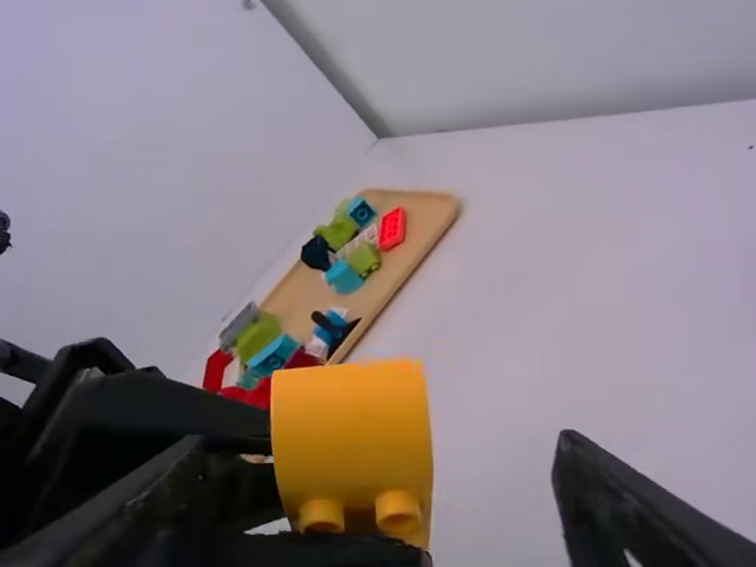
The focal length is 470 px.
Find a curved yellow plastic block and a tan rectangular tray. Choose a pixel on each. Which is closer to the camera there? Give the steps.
Curved yellow plastic block: at (351, 427), depth ≈ 9.2 cm
Tan rectangular tray: at (424, 215), depth ≈ 56.6 cm
Compare the depths: 9.2 < 56.6
Answer: curved yellow plastic block
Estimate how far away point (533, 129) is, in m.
0.53
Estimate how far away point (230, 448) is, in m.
0.11
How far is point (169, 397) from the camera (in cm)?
11.7
